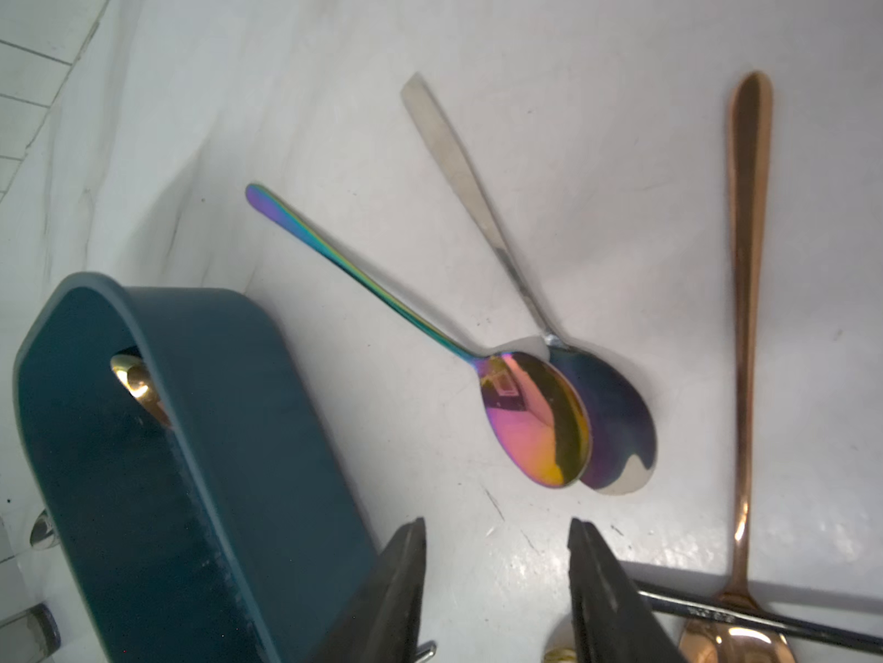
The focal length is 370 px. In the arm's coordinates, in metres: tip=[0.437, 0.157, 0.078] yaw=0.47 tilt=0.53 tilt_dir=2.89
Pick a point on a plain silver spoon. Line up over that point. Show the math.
Plain silver spoon: at (617, 436)
Going straight down, the gripper lands at: (543, 471)
Offset right in the image ~ 0.024 m
Offset up in the image ~ 0.014 m
Image right, in the arm's axes = (cos(yaw), sin(yaw)) = (cos(0.47), sin(0.47)) = (0.892, 0.453)
Image up, in the arm's axes = (-sin(yaw), cos(yaw)) = (-0.453, 0.892)
Move = offset right * image right + offset up * image up = 0.024 * (0.892, 0.453) + 0.014 * (-0.453, 0.892) = (0.015, 0.023) m
New position = tip + move = (0.437, 0.157) + (0.015, 0.023) = (0.452, 0.180) m
Length of the move = sqrt(0.015**2 + 0.023**2) = 0.027 m
Lined up already (within 0.02 m)? 0.027 >= 0.02, so no
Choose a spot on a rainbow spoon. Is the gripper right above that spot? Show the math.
Rainbow spoon: at (531, 427)
Going straight down, the gripper lands at: (543, 471)
Offset right in the image ~ -0.004 m
Offset up in the image ~ 0.013 m
Image right, in the arm's axes = (cos(yaw), sin(yaw)) = (cos(0.47), sin(0.47)) = (0.892, 0.453)
Image up, in the arm's axes = (-sin(yaw), cos(yaw)) = (-0.453, 0.892)
Move = offset right * image right + offset up * image up = -0.004 * (0.892, 0.453) + 0.013 * (-0.453, 0.892) = (-0.009, 0.010) m
New position = tip + move = (0.437, 0.157) + (-0.009, 0.010) = (0.428, 0.167) m
Length of the move = sqrt((-0.009)**2 + 0.010**2) = 0.013 m
Lined up (within 0.02 m)? 0.013 < 0.02, so yes
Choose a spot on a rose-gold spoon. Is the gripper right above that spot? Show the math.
Rose-gold spoon: at (746, 286)
Going straight down, the gripper lands at: (543, 471)
Offset right in the image ~ 0.060 m
Offset up in the image ~ 0.061 m
Image right, in the arm's axes = (cos(yaw), sin(yaw)) = (cos(0.47), sin(0.47)) = (0.892, 0.453)
Image up, in the arm's axes = (-sin(yaw), cos(yaw)) = (-0.453, 0.892)
Move = offset right * image right + offset up * image up = 0.060 * (0.892, 0.453) + 0.061 * (-0.453, 0.892) = (0.026, 0.082) m
New position = tip + move = (0.437, 0.157) + (0.026, 0.082) = (0.463, 0.239) m
Length of the move = sqrt(0.026**2 + 0.082**2) = 0.086 m
Lined up (within 0.02 m)? 0.086 >= 0.02, so no
